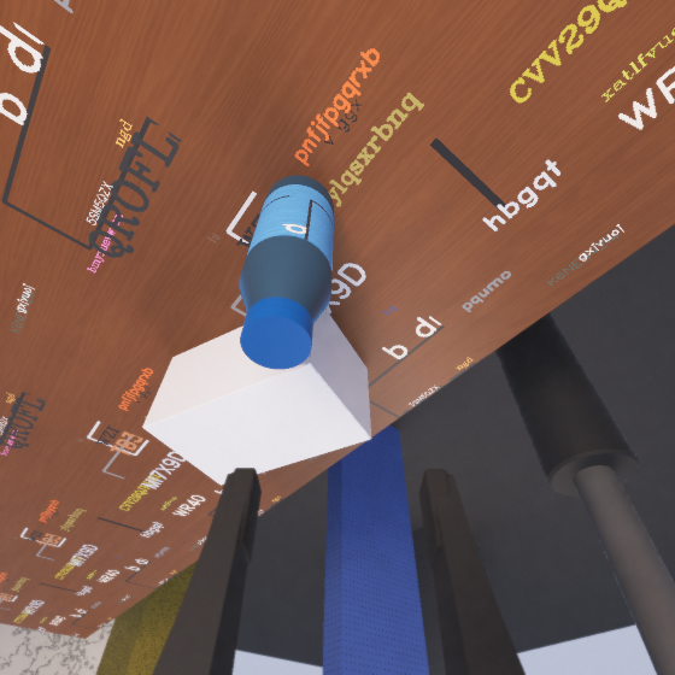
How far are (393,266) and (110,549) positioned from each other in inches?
23.88

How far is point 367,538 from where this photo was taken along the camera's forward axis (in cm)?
135.9

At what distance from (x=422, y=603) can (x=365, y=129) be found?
8.188 feet

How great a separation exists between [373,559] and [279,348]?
4.394 feet

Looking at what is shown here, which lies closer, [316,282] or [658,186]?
[316,282]

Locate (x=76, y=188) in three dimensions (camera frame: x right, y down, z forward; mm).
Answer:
(-165, -94, 268)

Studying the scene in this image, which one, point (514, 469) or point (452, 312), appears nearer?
point (452, 312)

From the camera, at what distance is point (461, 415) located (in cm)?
177.2

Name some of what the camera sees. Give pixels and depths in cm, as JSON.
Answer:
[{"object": "bottle", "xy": [287, 273], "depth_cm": 18.7}, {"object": "box", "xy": [262, 404], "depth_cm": 28.9}]

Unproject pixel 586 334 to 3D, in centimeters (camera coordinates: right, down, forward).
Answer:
(86.5, -1.0, 147.7)

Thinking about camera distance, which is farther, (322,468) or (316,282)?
(322,468)

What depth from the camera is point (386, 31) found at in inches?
8.43

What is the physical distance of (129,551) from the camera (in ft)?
2.053

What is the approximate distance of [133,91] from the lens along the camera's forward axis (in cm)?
23.2

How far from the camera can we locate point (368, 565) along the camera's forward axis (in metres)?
1.296

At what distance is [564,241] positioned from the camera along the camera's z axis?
11.41 inches

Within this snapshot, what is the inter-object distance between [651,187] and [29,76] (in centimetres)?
36.6

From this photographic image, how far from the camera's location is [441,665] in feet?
6.421
